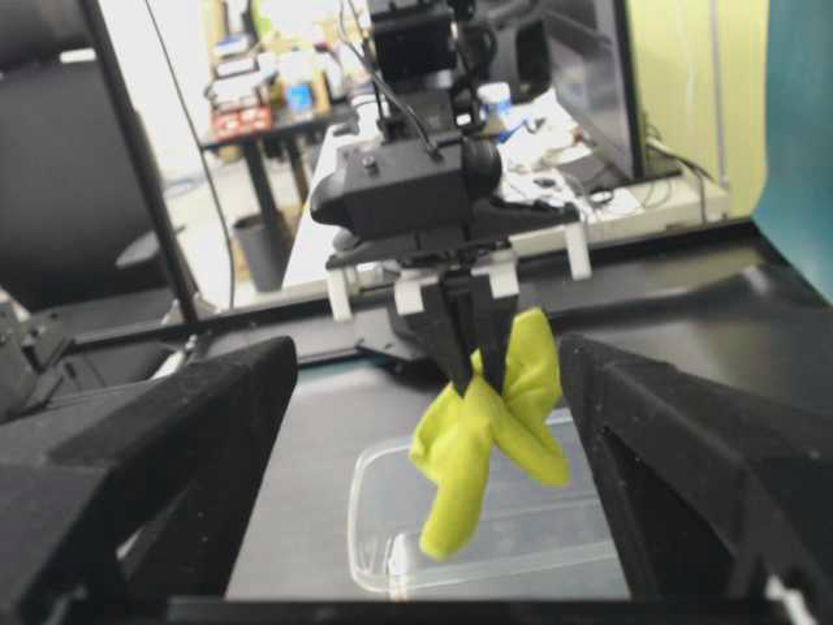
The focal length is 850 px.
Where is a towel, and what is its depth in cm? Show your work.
Location: (487, 423)
Edge pixels: (411, 441), (548, 427)
Apparent span = sqrt((548 - 411)^2 + (441 - 427)^2) = 138 px
True span ≈ 6.7 cm
Distance = focal length * true span / apparent span = 850 * 6.7 / 138 = 41.3 cm
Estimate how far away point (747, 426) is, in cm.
9.8
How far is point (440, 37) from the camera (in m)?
0.465
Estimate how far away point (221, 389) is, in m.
0.125
